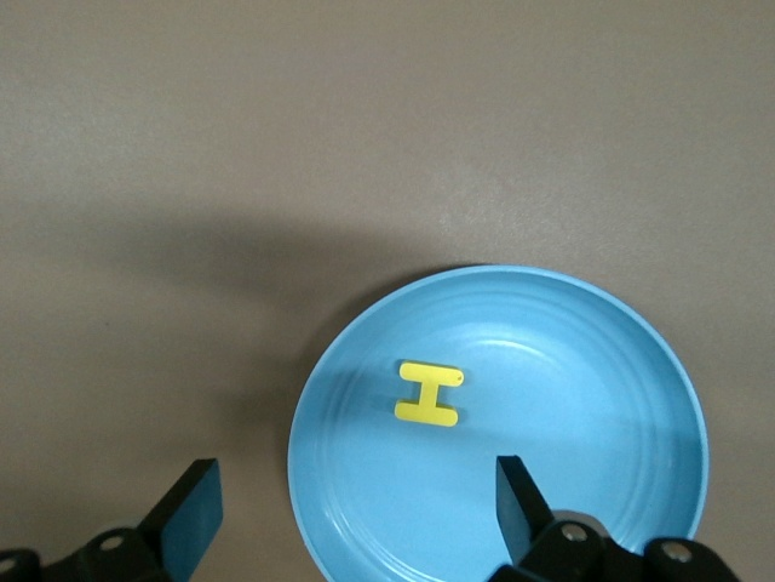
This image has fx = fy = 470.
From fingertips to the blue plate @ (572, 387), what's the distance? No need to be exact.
About 12 centimeters.

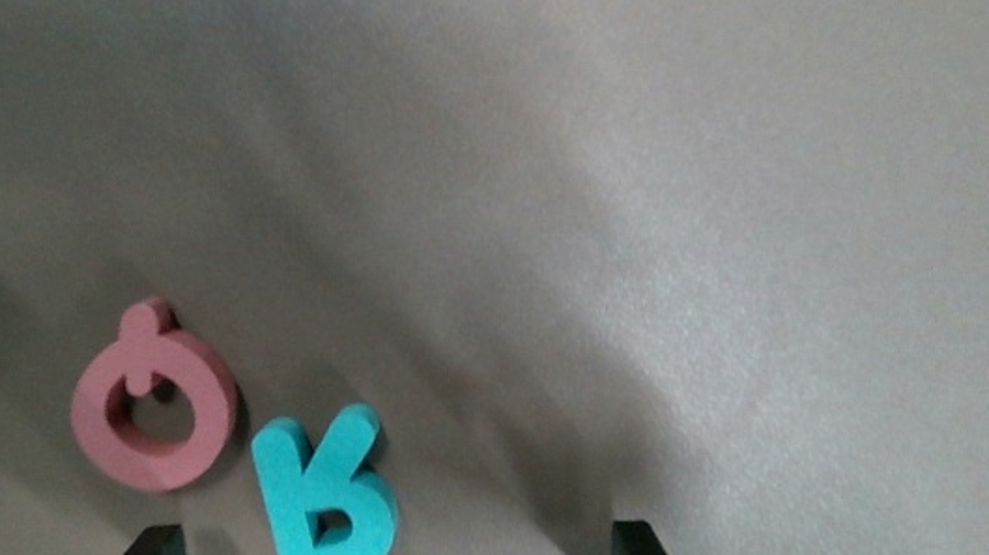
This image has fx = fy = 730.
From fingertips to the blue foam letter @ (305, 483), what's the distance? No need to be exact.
About 3 centimeters.

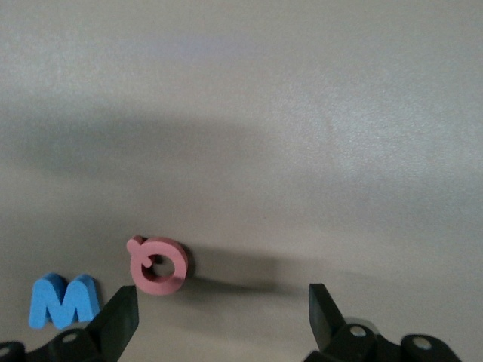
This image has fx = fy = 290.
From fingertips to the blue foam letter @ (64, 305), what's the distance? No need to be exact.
About 9 centimeters.

